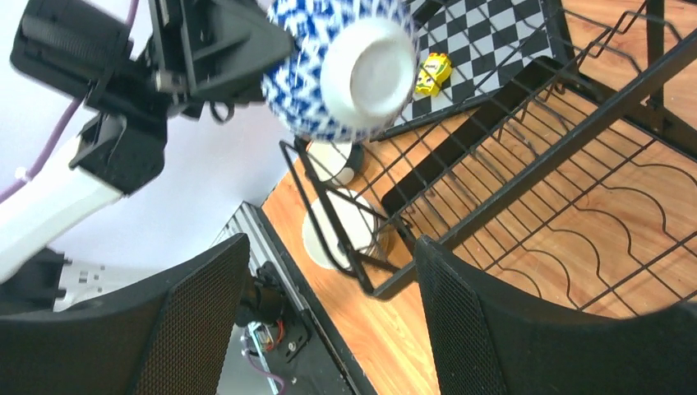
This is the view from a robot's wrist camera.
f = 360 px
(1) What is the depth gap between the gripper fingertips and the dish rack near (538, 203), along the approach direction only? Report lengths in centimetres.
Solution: approx. 19.3 cm
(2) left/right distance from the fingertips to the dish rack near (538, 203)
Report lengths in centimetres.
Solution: 24.5 cm to the right
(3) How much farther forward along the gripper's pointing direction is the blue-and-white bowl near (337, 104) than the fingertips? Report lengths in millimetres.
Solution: approx. 92 mm
